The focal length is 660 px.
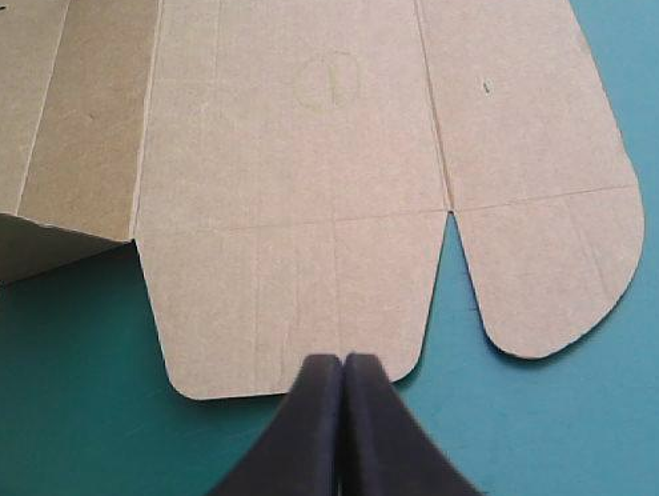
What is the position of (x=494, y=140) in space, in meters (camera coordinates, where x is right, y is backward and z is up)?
(0.068, -0.271, 0.044)

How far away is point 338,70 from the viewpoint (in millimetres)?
308

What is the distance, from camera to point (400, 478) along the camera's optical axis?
8.0 cm

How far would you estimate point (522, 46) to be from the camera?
0.961ft

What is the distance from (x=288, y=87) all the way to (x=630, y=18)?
0.512 feet

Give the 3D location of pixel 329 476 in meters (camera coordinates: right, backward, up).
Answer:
(0.000, -0.082, -0.028)

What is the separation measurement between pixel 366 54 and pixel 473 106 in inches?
2.38

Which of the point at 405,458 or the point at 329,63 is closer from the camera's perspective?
the point at 405,458

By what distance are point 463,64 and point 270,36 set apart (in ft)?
0.325

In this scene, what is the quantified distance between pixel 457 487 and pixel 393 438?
0.043 ft

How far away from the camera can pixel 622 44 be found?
0.284 meters

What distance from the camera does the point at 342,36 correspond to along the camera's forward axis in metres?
0.319

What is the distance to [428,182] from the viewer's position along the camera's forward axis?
26.7 centimetres

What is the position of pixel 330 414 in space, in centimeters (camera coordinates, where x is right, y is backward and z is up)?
(0.0, -9.6, -2.4)

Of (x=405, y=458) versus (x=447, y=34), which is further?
(x=447, y=34)

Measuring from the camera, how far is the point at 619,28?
0.289 meters

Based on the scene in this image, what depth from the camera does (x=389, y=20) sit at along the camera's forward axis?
1.041ft

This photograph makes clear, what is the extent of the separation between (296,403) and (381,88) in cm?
22.2

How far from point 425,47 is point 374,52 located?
24 mm

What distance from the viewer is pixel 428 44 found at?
30.4cm

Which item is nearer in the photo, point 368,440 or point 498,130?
point 368,440
